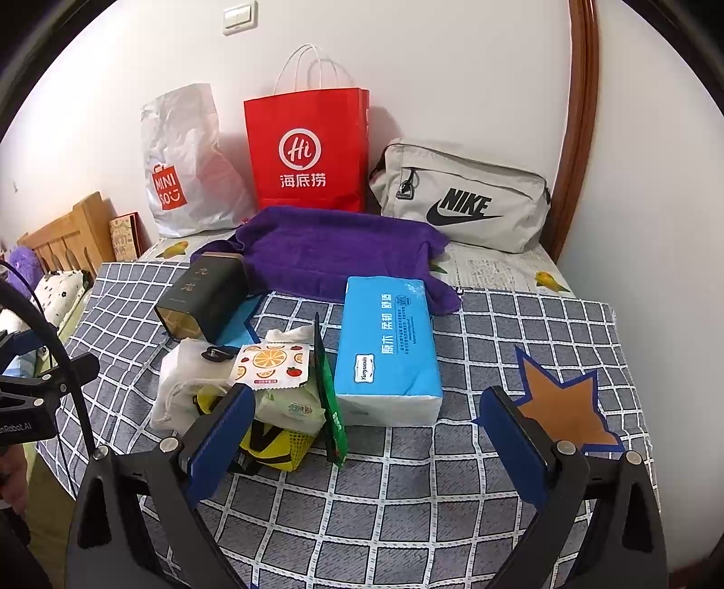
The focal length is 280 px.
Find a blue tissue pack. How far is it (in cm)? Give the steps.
Position in the image: (385, 373)
Edges: (338, 351), (435, 351)
Size in the image = 435 - 338 = 97 px
Real size ≈ 8.3 cm
Distance = focal length * real size / size in the image = 280 * 8.3 / 97 = 24.0 cm
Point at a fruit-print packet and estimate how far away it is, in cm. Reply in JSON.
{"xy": [265, 364], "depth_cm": 21.2}
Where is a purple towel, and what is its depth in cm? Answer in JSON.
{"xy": [300, 252], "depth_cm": 45.5}
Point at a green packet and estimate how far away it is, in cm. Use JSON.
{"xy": [335, 436], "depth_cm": 19.3}
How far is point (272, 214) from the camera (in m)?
0.52
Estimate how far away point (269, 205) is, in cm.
54.5
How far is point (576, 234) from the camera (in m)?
0.54
